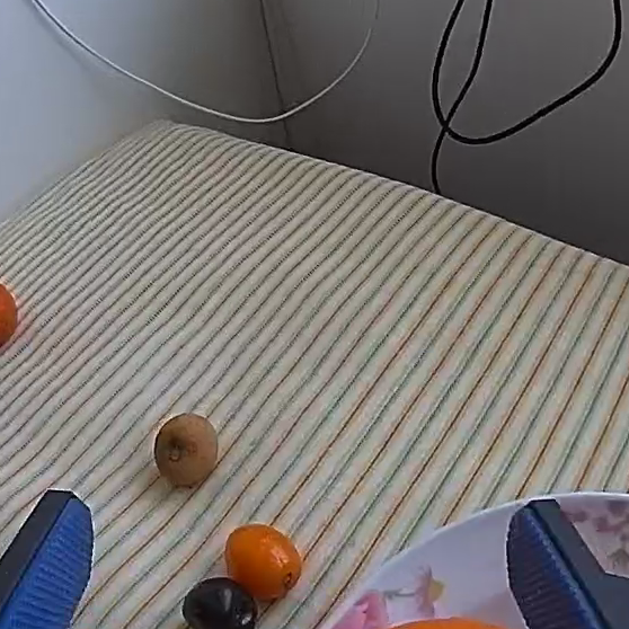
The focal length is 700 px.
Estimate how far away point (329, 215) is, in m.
0.37
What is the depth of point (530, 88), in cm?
41.5
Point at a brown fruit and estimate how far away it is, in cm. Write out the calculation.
Pixel: (186, 450)
Opposite edges: (185, 414), (185, 487)
Span in the image = 487 - 414 = 73 px
Actual span: about 2.9 cm
Depth = focal length * actual span / span in the image = 700 * 2.9 / 73 = 27.8 cm
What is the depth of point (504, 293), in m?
0.31
